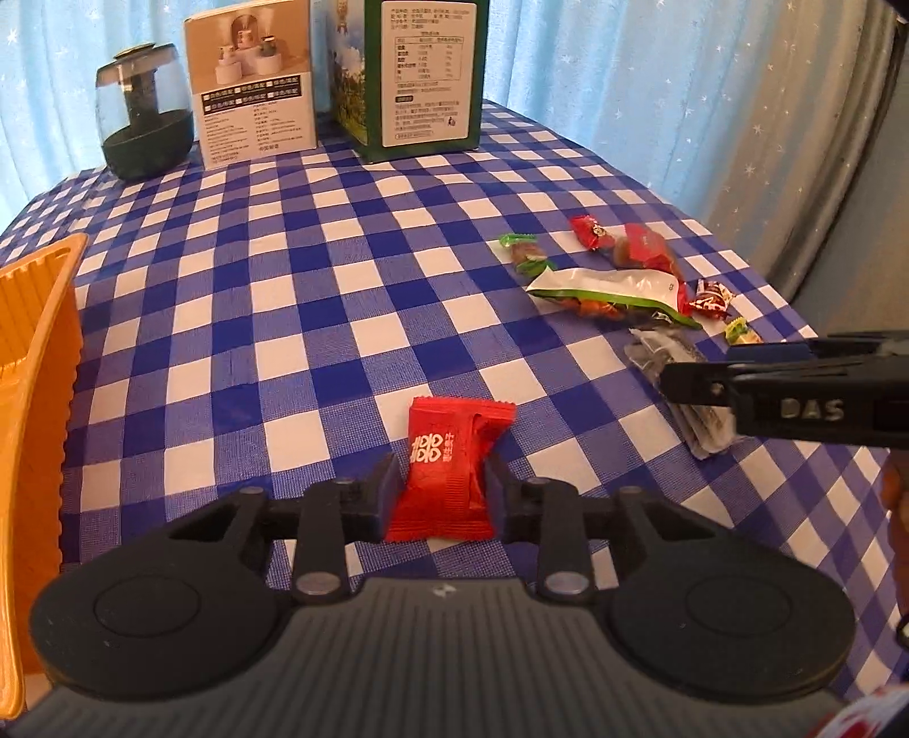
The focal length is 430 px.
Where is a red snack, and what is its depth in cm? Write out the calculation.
Position in the image: (453, 431)
Edges: (439, 537), (464, 398)
Size in the image = sqrt((464 - 439)^2 + (537 - 398)^2) = 141 px
Physical size: about 5.4 cm
Distance from the camera = focal length * physical size / size in the image = 430 * 5.4 / 141 = 16.5 cm
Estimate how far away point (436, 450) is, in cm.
15.2
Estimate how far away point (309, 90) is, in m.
0.37
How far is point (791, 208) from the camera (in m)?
0.76
